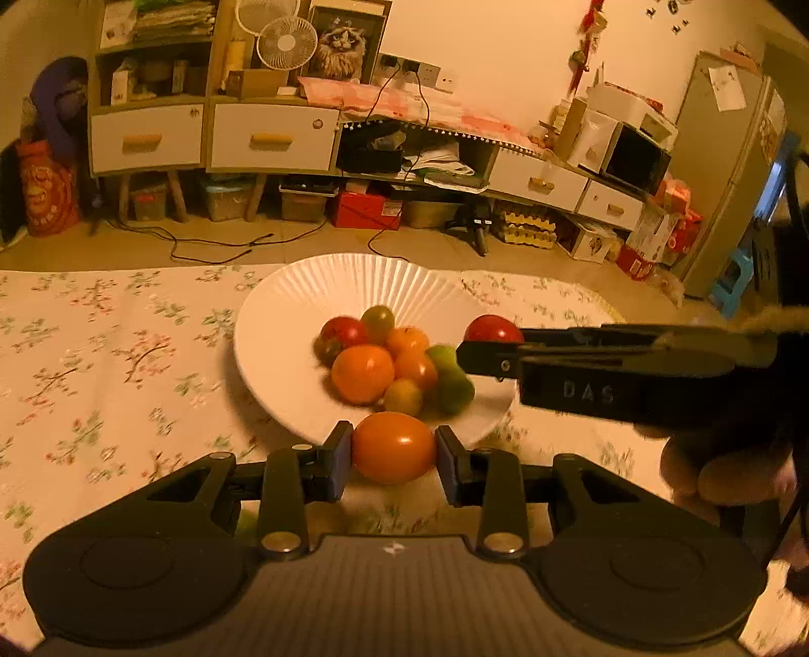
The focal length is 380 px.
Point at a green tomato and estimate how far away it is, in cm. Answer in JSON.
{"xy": [380, 320], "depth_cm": 30.4}
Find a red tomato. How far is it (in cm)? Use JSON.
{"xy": [352, 334], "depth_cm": 27.4}
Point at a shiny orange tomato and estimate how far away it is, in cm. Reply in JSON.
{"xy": [392, 446], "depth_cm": 13.3}
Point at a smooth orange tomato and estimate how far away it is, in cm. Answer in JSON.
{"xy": [363, 368], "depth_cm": 24.4}
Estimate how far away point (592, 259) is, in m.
1.576
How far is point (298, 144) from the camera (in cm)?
96.7
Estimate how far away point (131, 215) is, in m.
0.976
